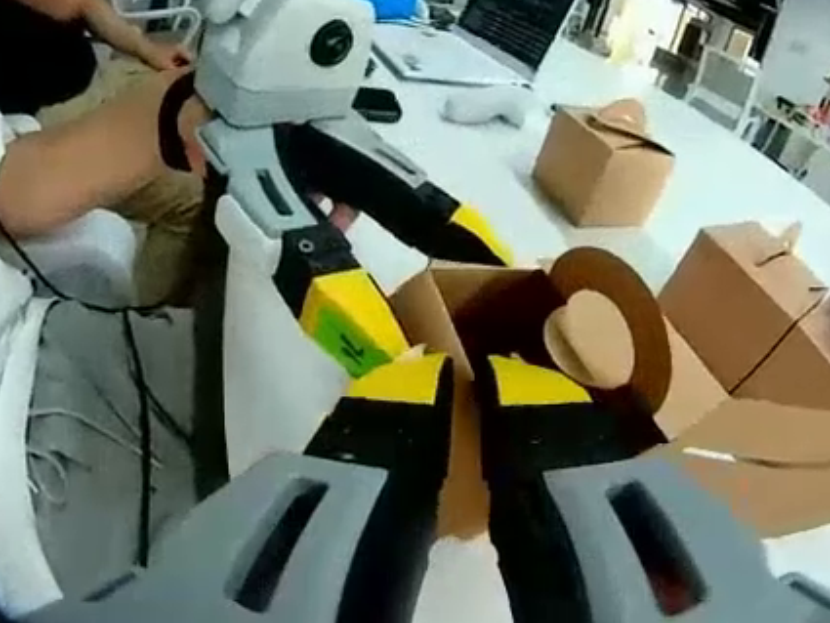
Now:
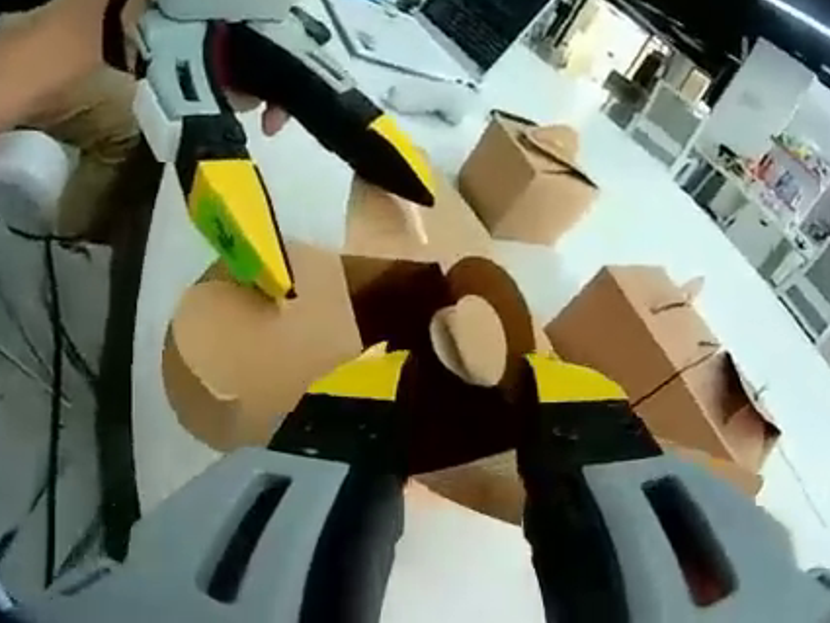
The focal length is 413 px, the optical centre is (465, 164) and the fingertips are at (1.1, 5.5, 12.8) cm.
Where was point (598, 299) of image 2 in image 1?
[702, 263]
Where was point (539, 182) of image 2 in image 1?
[617, 160]
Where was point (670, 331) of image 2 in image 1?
[779, 281]
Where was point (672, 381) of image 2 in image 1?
[791, 332]
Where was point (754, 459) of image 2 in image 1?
out of view
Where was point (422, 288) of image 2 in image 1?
[527, 295]
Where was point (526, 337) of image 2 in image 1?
[652, 318]
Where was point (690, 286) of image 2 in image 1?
[789, 233]
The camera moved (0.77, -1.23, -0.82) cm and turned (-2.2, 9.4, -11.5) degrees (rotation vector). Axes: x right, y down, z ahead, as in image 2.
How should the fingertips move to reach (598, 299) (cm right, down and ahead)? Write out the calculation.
Same point in image 1: (702, 263)
Lens distortion: too large to triangulate
Depth ≈ 27.4 cm
Right of the camera ≈ 9.5 cm
Down from the camera ≈ 9.7 cm
From the fingertips = (right, down, depth) - fingertips = (9.5, 9.7, 27.4) - (1.1, 5.5, 12.8) = (8.4, 4.2, 14.6) cm
Between the fingers? no
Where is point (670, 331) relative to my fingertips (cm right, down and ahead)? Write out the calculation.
Same point in image 1: (779, 281)
Lens distortion: too large to triangulate
Depth ≈ 24.1 cm
Right of the camera ≈ 14.1 cm
Down from the camera ≈ 11.4 cm
From the fingertips = (right, down, depth) - fingertips = (14.1, 11.4, 24.1) - (1.1, 5.5, 12.8) = (13.0, 5.9, 11.3) cm
Between the fingers? no
